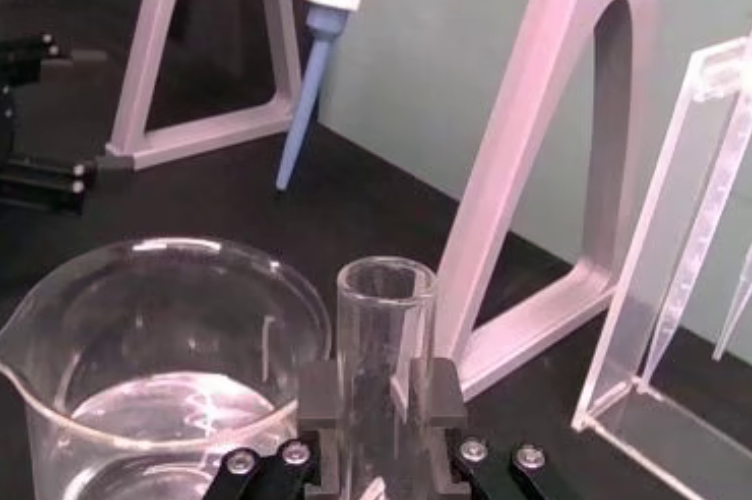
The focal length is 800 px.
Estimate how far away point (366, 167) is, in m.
0.592
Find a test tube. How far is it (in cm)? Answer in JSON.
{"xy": [387, 326], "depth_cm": 14.0}
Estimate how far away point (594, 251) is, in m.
0.448
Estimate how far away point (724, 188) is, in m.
0.312
